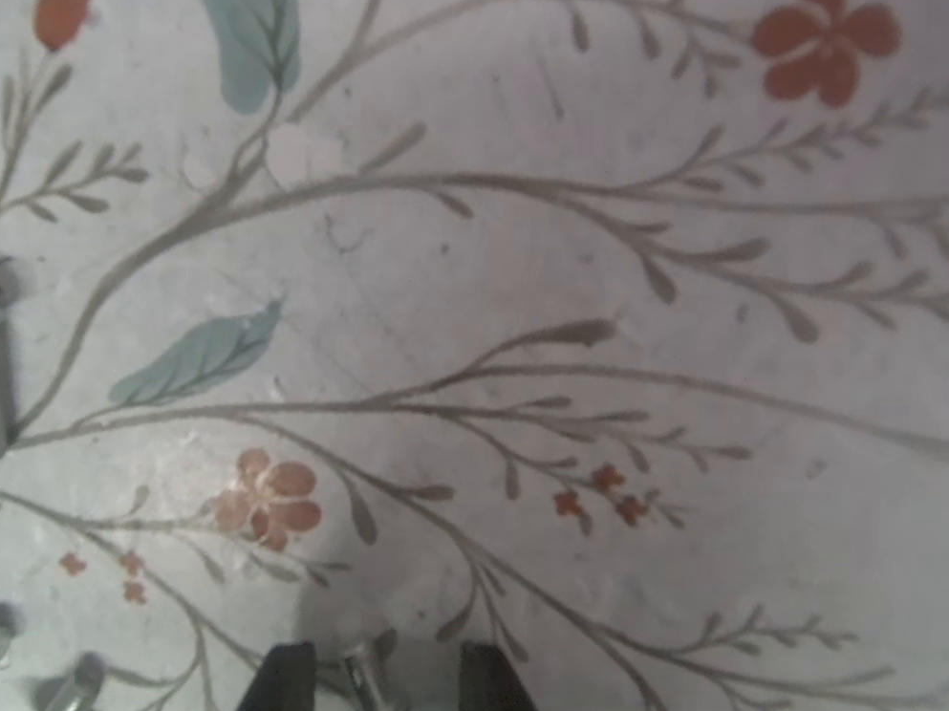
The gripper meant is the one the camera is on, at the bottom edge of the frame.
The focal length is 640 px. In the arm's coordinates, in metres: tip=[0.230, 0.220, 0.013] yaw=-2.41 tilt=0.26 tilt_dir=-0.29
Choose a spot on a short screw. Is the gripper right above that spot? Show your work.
Short screw: at (381, 707)
Spot straight below the gripper: (390, 662)
Gap right in the picture: about -0.001 m
Gap up in the picture: about -0.007 m
Picture right, in the arm's axes = (cos(yaw), sin(yaw)) = (cos(-2.41), sin(-2.41)) = (-0.744, -0.668)
Picture up, in the arm's axes = (-sin(yaw), cos(yaw)) = (0.668, -0.744)
Move = gap right * picture right + gap up * picture up = -0.001 * (-0.744, -0.668) + (-0.007) * (0.668, -0.744) = (-0.004, 0.006) m
Goal = tip + move = (0.230, 0.220) + (-0.004, 0.006) = (0.226, 0.226) m
Distance to move = sqrt((-0.004)^2 + 0.006^2) = 0.007 m
Lined up (within 0.02 m)? 0.007 < 0.02, so yes
